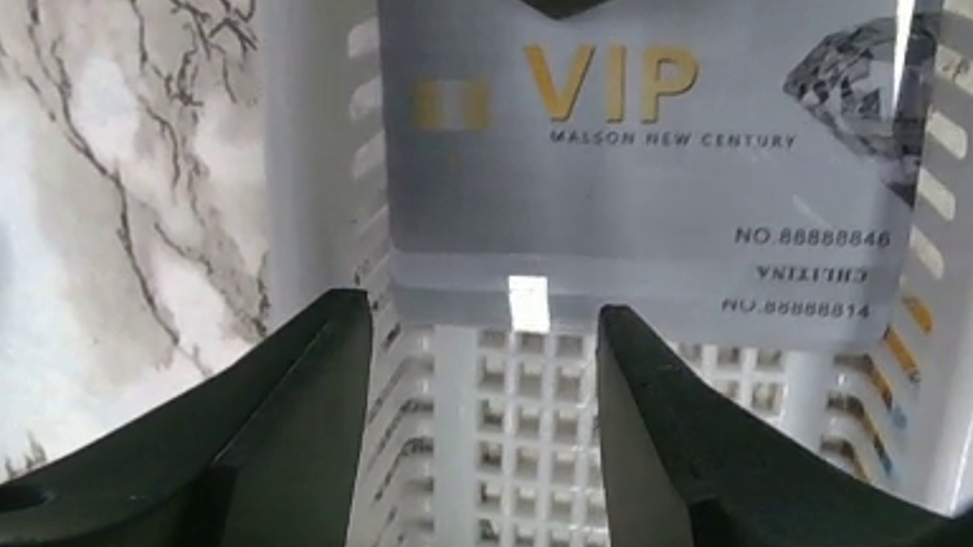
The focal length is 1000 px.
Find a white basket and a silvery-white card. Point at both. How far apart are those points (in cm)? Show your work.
White basket: at (477, 449), depth ≈ 20.1 cm
Silvery-white card: at (693, 155), depth ≈ 16.5 cm
Offset in the image plane ≈ 6.9 cm
Depth offset = 20.1 - 16.5 = 3.6 cm
Total distance = sqrt(offset in the image plane^2 + depth offset^2) = sqrt(6.9^2 + 3.6^2) = 7.8 cm
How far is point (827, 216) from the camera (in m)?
0.166
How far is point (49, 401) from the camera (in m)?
0.214
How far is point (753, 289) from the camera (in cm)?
16.9
